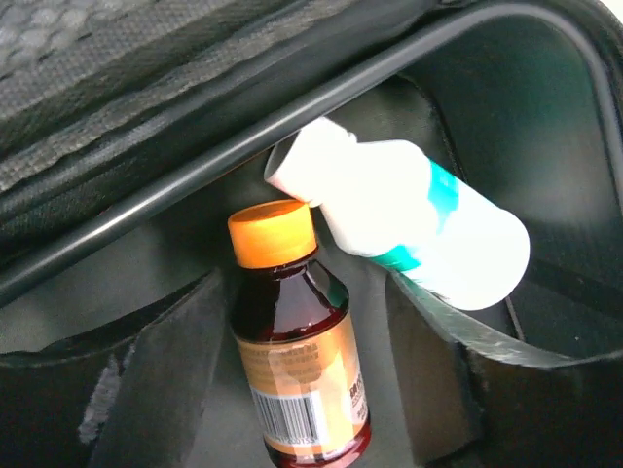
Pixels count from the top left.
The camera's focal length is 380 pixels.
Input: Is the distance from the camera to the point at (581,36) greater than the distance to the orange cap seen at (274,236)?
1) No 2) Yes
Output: 1)
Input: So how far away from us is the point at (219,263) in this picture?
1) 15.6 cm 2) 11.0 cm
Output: 1)
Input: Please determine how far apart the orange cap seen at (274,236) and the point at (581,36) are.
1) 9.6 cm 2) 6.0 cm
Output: 1)
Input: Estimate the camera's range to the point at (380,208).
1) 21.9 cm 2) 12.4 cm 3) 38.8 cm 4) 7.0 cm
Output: 2)
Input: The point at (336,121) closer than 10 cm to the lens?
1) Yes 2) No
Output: 2)
